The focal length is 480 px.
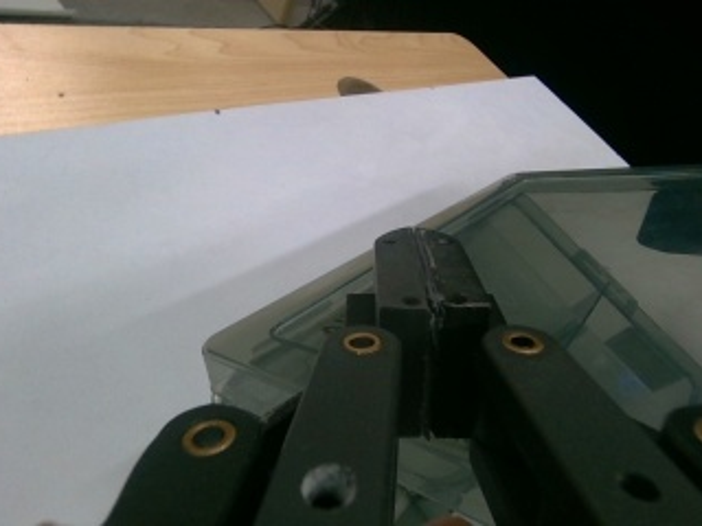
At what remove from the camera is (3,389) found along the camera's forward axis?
5.49 inches

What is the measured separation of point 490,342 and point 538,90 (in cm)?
48.9

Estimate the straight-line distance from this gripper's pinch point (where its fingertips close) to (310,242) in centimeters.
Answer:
12.0

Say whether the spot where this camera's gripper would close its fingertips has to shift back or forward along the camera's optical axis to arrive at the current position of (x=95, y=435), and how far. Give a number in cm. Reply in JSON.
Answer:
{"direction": "forward", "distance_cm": 3.1}

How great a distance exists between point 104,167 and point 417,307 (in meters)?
0.171

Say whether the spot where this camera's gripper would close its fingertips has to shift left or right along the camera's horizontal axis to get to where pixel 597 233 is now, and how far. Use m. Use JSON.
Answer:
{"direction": "right", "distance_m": 0.103}

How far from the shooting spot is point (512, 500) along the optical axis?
0.066 m

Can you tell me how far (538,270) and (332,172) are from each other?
4.74 inches

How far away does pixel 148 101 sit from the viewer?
26.8 centimetres

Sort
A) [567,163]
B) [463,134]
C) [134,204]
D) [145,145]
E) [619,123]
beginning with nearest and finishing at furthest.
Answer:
[134,204], [145,145], [463,134], [567,163], [619,123]

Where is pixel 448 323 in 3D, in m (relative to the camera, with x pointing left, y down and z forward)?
(-0.017, 0.010, 0.082)

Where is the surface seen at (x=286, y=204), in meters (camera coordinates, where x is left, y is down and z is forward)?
(0.031, -0.028, 0.234)

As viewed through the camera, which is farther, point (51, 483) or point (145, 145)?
point (145, 145)

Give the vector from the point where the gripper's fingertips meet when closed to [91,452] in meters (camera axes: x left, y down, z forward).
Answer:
(0.088, 0.053, 0.028)

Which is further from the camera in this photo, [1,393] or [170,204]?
[170,204]

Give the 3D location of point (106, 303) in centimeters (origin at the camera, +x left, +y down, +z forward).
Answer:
(8.5, 1.4, 16.7)

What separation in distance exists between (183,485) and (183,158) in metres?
0.195

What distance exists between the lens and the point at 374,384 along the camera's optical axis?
0.214 ft

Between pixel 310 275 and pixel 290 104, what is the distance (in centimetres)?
12.5

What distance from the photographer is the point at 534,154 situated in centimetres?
39.7

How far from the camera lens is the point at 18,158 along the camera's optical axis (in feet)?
0.613

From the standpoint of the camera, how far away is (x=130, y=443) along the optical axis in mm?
145

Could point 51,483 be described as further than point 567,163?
No

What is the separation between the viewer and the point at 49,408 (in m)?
0.141

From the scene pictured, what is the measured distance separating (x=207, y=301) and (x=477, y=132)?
27.2cm

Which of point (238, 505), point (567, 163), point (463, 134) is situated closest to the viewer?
point (238, 505)

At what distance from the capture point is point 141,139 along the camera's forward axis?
0.219m
